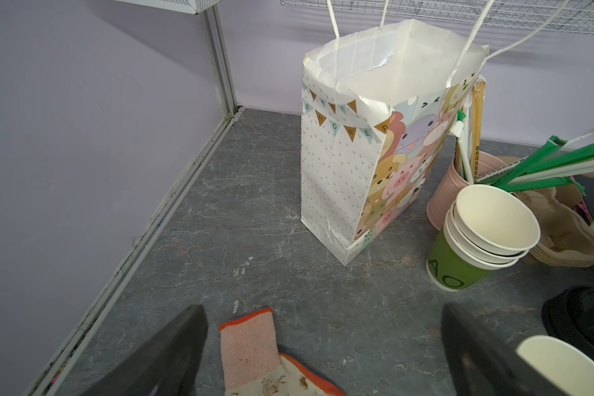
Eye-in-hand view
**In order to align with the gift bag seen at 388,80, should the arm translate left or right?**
right

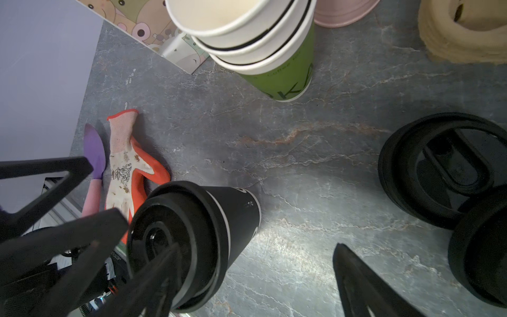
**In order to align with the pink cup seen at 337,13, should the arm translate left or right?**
right

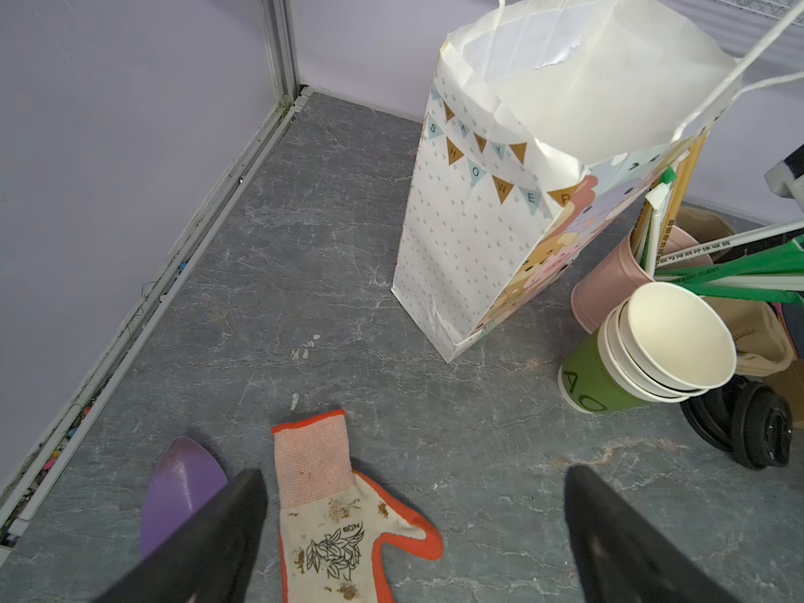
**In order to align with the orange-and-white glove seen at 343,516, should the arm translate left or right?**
left

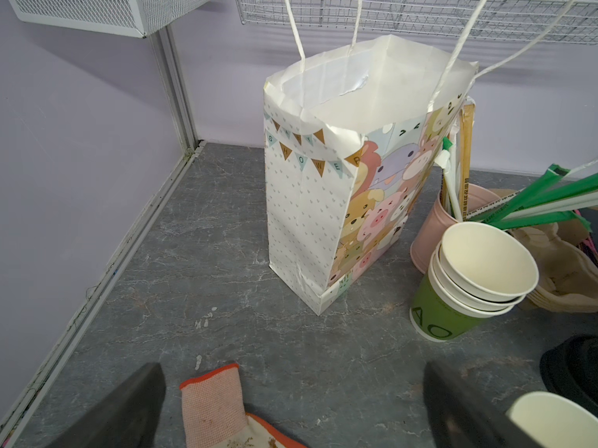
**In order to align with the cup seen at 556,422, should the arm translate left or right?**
right

